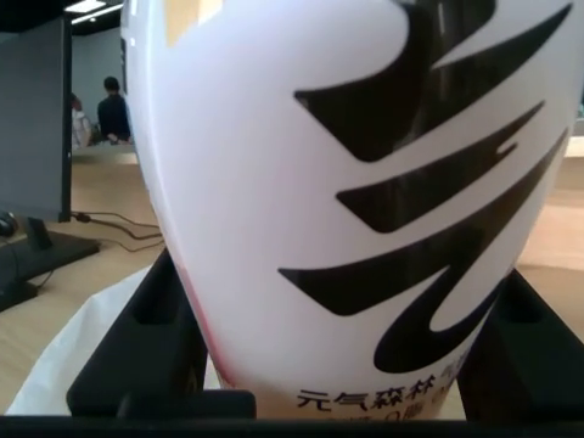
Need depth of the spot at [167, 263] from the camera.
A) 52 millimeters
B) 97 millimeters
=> B) 97 millimeters
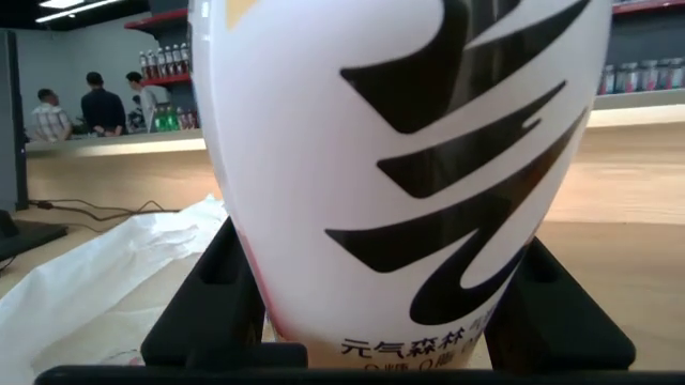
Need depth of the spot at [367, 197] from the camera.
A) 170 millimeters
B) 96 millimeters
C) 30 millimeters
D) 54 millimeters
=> D) 54 millimeters
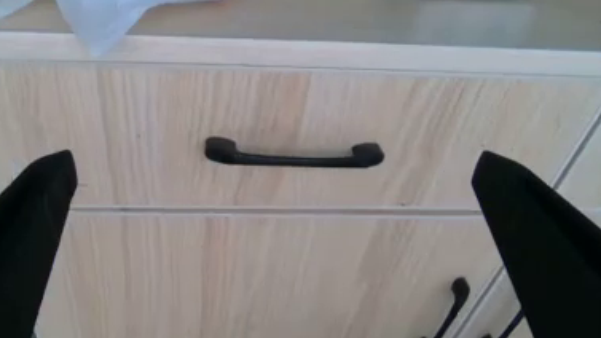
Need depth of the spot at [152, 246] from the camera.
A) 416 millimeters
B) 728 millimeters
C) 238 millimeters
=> A) 416 millimeters
